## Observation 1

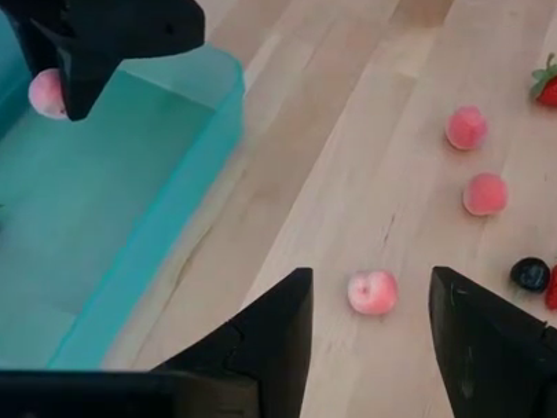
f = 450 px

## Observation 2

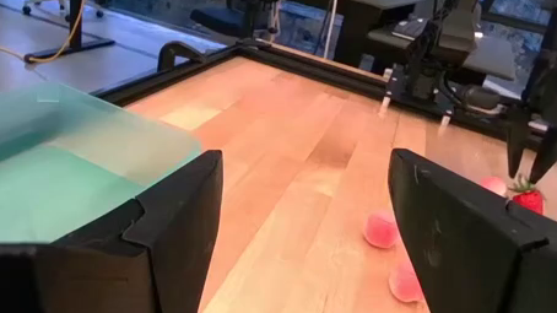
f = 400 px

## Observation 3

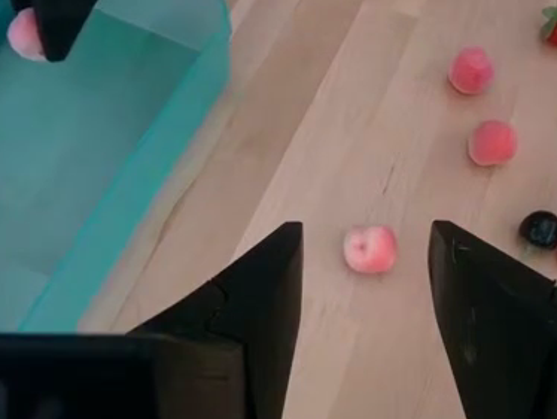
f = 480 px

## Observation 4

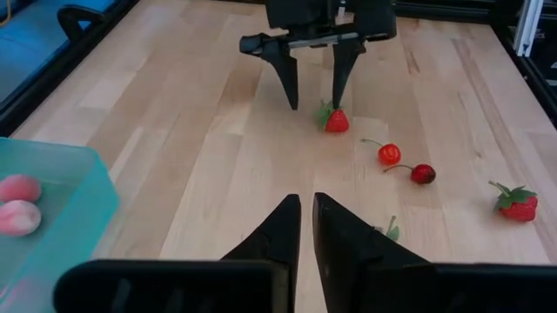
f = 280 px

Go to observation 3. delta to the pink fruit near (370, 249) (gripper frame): 20 millimeters to the right, 94 millimeters down, 162 millimeters forward
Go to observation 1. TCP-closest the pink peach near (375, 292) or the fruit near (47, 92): The pink peach
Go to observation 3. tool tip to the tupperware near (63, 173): 291 millimeters
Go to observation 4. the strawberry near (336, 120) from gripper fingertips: 261 millimeters
